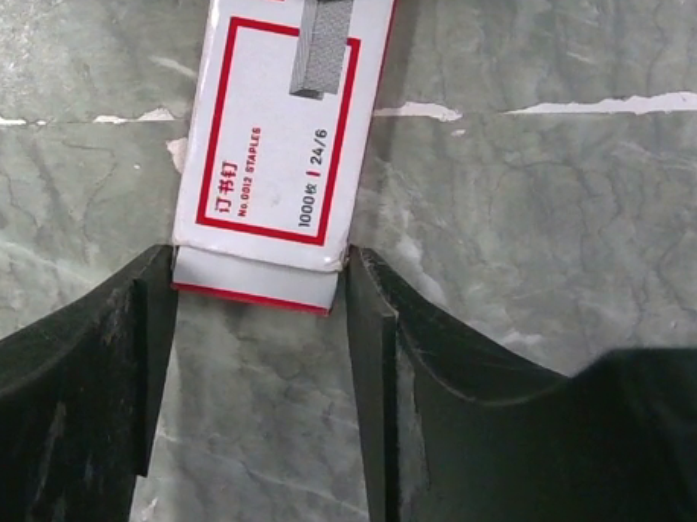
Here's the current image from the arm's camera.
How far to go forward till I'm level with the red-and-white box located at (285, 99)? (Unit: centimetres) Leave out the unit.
2
